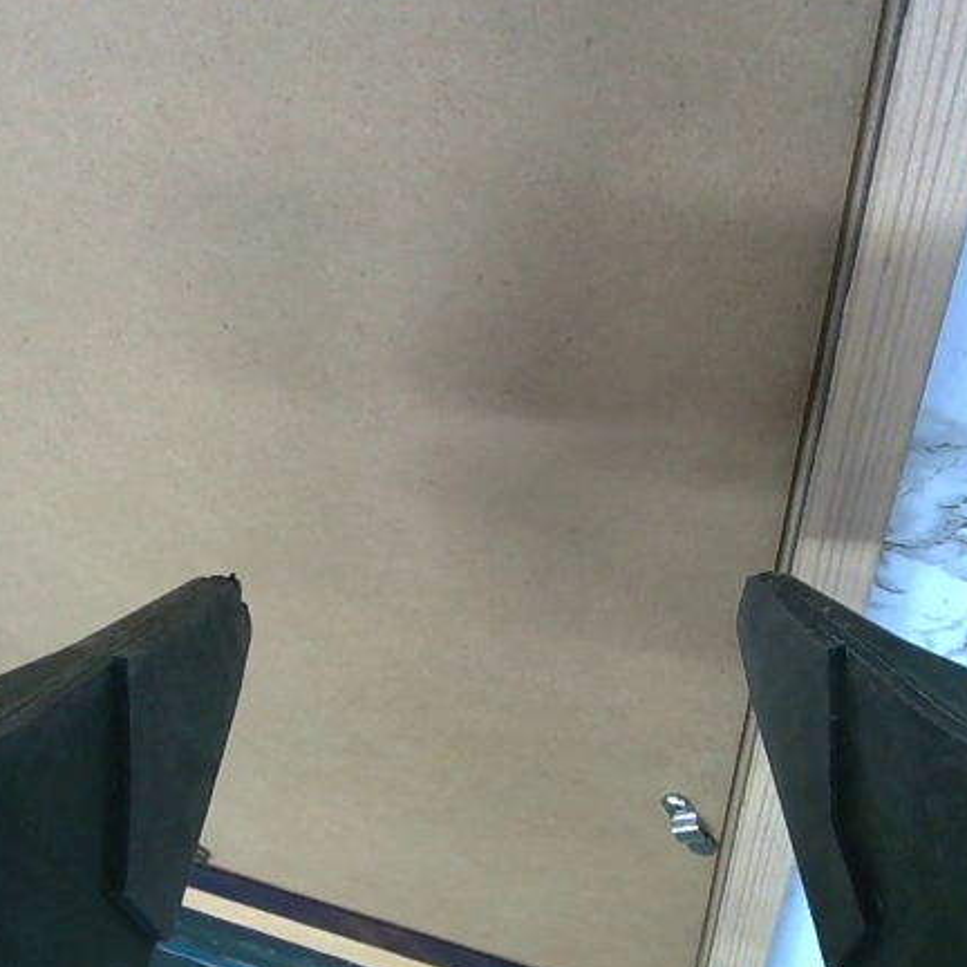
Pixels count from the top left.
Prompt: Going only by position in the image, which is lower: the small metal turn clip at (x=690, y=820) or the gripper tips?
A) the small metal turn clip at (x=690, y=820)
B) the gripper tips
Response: A

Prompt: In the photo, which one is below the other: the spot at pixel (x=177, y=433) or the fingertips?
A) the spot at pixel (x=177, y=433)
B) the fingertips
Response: B

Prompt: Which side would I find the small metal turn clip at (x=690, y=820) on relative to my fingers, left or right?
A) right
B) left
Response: A

